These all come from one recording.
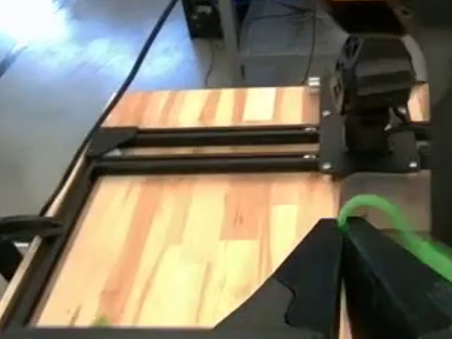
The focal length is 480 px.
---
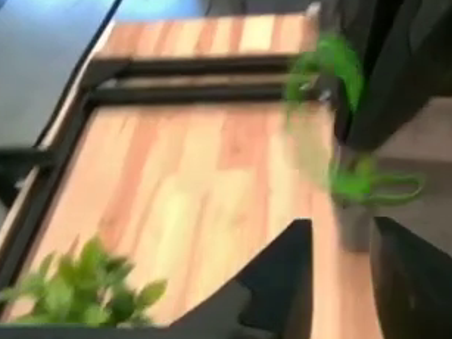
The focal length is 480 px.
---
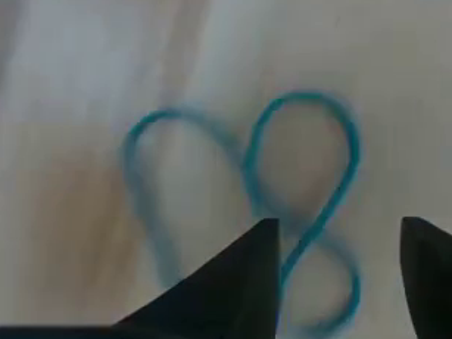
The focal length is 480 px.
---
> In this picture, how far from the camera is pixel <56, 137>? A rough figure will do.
0.13 m
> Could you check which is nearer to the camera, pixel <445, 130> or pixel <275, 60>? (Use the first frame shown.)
pixel <445, 130>
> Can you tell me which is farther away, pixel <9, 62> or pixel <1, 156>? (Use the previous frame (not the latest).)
pixel <9, 62>
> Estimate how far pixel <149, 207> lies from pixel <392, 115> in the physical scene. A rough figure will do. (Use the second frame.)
0.43 m
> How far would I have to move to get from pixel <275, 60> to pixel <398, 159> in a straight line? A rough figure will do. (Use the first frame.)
1.60 m
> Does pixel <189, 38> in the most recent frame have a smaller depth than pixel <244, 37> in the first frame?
yes
